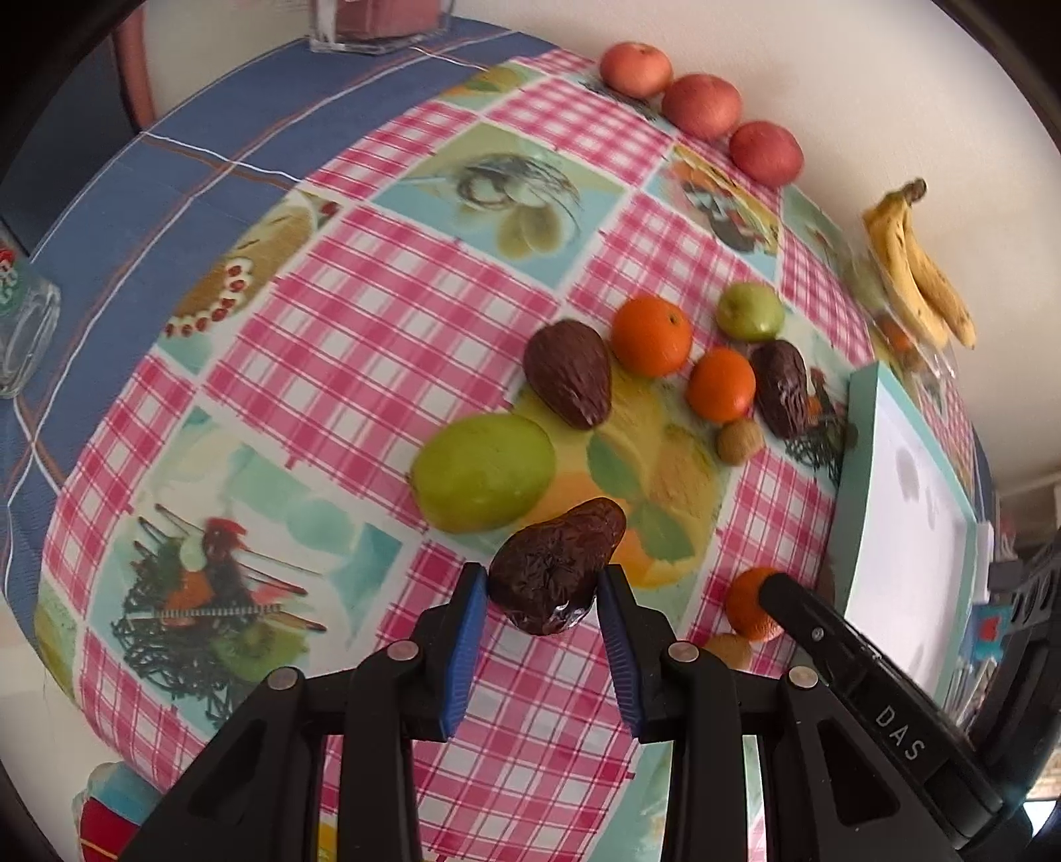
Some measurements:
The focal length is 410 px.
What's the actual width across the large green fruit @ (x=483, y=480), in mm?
about 49 mm

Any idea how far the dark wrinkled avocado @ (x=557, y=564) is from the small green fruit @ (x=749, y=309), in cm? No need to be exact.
about 17 cm

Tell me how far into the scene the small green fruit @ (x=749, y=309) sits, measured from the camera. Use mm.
about 181 mm

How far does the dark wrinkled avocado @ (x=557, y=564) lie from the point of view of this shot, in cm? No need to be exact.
about 12 cm

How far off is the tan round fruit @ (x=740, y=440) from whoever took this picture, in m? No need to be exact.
about 0.18 m

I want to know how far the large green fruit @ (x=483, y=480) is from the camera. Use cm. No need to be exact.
about 12 cm

